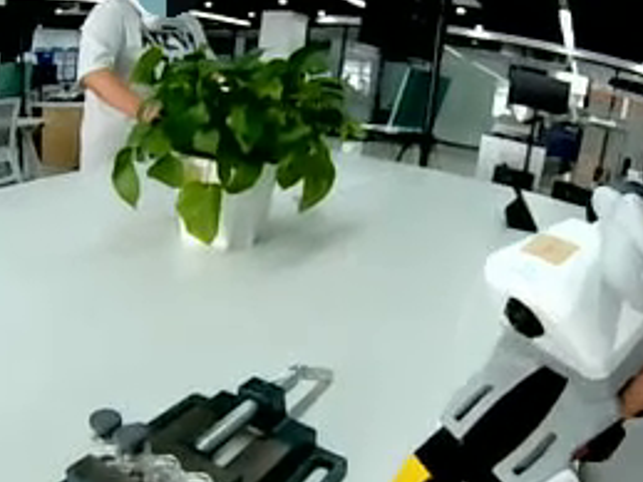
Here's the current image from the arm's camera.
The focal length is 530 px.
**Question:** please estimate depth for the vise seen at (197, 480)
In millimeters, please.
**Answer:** Roughly 234 millimeters.

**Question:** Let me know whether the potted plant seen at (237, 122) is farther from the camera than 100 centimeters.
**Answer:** No.

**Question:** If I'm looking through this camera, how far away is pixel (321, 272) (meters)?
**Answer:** Roughly 0.703 meters.

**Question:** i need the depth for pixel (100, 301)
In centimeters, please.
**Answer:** Roughly 53.8 centimeters.

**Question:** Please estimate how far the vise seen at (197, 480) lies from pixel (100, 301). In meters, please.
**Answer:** Roughly 0.359 meters.

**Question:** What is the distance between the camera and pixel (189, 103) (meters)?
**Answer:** Roughly 0.687 meters.

